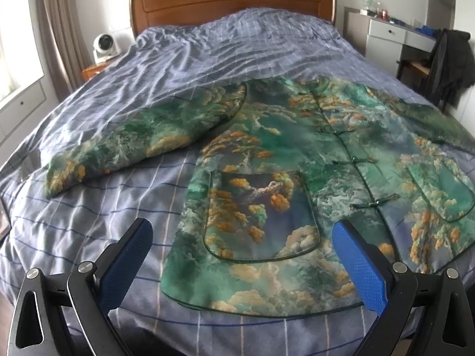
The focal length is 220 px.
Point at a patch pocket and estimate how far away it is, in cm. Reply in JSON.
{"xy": [259, 218], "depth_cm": 27.0}
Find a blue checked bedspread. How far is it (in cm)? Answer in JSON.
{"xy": [67, 230], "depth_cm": 26.4}
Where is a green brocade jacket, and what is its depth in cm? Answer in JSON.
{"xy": [294, 158], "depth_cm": 35.7}
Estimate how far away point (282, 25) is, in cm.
131.0
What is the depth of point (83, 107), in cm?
59.7
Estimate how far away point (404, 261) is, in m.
0.194
